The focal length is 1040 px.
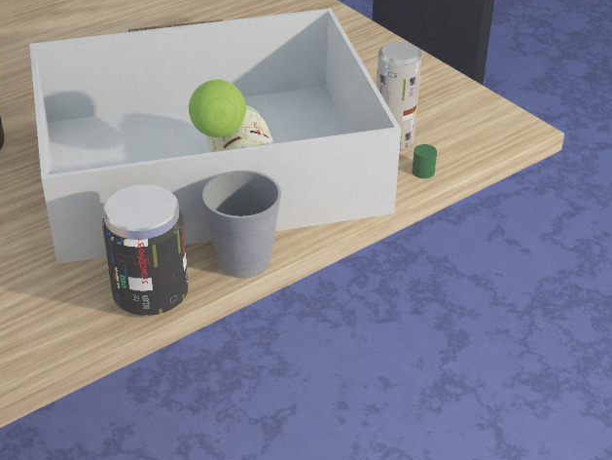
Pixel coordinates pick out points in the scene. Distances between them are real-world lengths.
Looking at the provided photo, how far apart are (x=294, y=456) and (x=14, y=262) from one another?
105.5cm

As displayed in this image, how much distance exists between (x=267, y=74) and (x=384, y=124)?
0.908ft

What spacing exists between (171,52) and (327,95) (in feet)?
0.74

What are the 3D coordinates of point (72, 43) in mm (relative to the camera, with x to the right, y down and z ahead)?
(-301, -240, 1332)

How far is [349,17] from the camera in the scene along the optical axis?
1.64m

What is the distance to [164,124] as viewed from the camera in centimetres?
139.2

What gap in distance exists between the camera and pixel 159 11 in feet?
5.41

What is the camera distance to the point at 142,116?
1407 mm

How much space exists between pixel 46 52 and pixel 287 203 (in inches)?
15.44

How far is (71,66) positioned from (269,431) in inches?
40.73

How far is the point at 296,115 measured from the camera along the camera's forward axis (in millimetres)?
1411

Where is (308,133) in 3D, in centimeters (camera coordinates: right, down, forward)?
(0.4, -12.8, 137.8)

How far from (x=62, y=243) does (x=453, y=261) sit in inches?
60.78

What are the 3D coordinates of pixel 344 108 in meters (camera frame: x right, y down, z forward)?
(0.051, -0.160, 1.385)

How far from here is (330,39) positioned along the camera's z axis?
1.41 metres

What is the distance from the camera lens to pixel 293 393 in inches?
87.55

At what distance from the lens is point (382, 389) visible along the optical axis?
2.24 metres

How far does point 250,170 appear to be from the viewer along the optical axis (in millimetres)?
1159
